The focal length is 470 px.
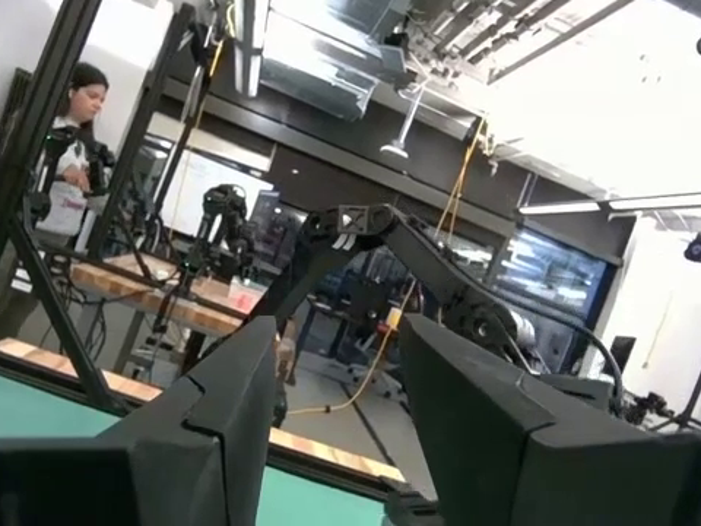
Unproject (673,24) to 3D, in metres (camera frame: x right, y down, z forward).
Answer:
(1.830, -1.360, 2.832)

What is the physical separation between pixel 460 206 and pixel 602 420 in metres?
5.320

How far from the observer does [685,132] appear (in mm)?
3641

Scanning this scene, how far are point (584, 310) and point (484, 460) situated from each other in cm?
601.7

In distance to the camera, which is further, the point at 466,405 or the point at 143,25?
the point at 143,25

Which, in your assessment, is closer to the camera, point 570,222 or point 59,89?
point 59,89

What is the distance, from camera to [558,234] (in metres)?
5.428

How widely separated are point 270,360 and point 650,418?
415.0cm

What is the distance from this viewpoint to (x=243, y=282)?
2.389m

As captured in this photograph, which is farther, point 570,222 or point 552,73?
point 570,222

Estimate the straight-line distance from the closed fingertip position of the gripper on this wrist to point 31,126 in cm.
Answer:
70.4

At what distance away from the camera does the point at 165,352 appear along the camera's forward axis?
3.316m

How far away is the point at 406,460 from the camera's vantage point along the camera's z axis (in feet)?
11.319

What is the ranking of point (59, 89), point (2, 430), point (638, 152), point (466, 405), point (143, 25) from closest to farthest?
point (466, 405)
point (2, 430)
point (59, 89)
point (143, 25)
point (638, 152)

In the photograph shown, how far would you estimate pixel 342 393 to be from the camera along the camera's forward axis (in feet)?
14.981

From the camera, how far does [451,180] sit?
518.6 centimetres

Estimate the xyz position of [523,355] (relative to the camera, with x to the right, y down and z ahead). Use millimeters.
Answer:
(164, 89, 469)

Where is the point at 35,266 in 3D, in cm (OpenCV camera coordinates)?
(-44.3, 0.5, 62.1)

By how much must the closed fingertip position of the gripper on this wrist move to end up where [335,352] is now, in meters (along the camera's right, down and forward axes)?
(-0.174, 0.910, 4.802)

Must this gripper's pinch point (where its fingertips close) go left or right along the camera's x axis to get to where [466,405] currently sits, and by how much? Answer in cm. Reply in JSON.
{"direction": "right", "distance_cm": 1.8}

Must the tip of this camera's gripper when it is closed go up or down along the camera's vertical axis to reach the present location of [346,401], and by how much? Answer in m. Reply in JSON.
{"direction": "down", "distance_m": 1.258}

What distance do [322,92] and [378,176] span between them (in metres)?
1.043

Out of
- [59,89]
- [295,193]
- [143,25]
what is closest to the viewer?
[59,89]

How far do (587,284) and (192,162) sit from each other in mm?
4493

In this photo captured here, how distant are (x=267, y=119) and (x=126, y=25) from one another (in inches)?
72.79

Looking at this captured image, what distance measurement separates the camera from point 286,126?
4944 mm

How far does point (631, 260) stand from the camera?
555.2cm
